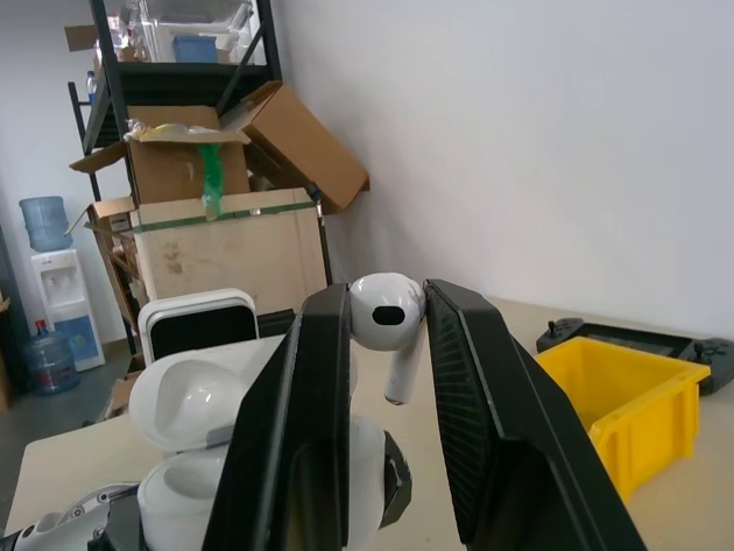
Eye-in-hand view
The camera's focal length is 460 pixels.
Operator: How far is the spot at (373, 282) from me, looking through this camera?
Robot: approx. 0.101 m
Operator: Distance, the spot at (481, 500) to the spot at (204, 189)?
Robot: approx. 1.048 m
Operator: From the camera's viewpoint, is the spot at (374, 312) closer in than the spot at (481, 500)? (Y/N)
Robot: N
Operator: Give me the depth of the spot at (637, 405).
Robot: approx. 0.345 m
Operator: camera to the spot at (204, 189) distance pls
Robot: approx. 1.016 m
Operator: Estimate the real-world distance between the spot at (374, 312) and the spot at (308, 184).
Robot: approx. 1.081 m
